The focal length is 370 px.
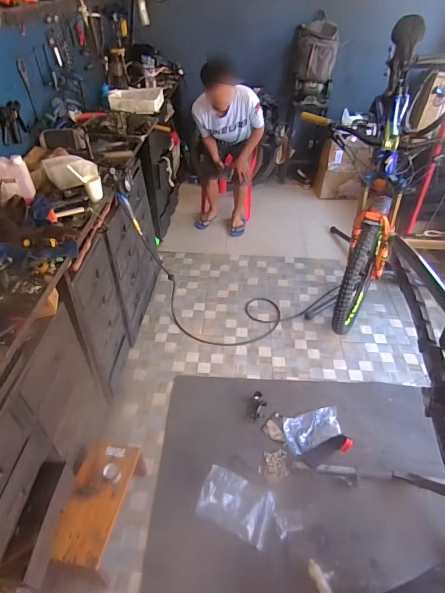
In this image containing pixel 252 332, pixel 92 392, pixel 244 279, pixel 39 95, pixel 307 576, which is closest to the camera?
pixel 307 576

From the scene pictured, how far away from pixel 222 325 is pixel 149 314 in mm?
488

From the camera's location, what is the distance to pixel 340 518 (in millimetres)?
1433

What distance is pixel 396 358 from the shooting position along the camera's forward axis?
82.09 inches

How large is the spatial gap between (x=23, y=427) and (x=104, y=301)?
0.728 metres

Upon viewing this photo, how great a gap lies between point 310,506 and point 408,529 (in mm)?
357

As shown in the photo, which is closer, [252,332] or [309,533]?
[309,533]

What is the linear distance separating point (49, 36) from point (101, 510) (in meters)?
2.142

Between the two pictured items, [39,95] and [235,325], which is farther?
[235,325]

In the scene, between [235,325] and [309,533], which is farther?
[235,325]

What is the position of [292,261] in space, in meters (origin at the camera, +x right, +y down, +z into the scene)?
(0.535, -0.269, 2.797)

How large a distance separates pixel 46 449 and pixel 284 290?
5.659 feet

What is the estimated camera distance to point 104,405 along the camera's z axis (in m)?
1.761

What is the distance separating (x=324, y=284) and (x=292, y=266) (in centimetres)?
32.9

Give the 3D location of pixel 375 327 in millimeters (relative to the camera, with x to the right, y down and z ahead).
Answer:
(925, 186, 2225)

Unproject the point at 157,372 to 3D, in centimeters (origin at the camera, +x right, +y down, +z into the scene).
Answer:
(-36.8, 42.9, 207.5)

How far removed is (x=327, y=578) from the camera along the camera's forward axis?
50.70 inches

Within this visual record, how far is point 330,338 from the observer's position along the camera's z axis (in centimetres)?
218.1

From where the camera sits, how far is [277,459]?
163.6 centimetres

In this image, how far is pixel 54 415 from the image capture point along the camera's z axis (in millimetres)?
1264

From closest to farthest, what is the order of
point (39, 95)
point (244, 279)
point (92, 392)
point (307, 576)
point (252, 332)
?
point (307, 576), point (92, 392), point (39, 95), point (252, 332), point (244, 279)

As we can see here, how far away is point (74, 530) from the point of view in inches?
48.71

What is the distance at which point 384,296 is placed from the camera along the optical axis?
2.437 m
